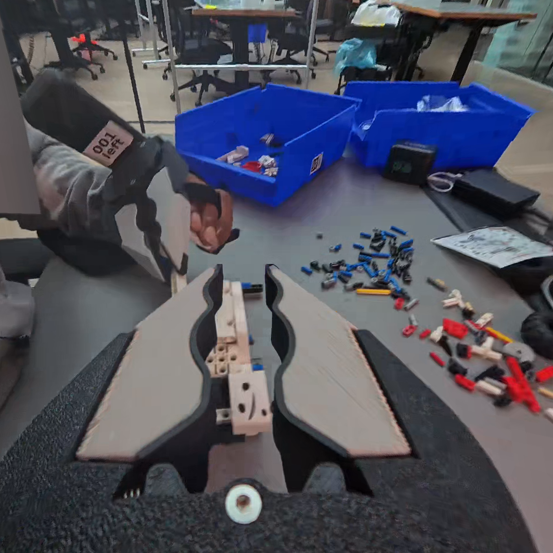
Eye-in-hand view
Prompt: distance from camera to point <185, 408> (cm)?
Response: 6.8 centimetres

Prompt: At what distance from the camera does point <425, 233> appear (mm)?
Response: 497 millimetres

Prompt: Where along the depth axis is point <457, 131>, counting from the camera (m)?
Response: 0.629 metres

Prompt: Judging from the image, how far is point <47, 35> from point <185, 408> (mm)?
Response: 6558 millimetres

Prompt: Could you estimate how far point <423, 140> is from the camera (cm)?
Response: 63.4 centimetres

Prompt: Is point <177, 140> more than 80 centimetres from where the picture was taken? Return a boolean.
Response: False

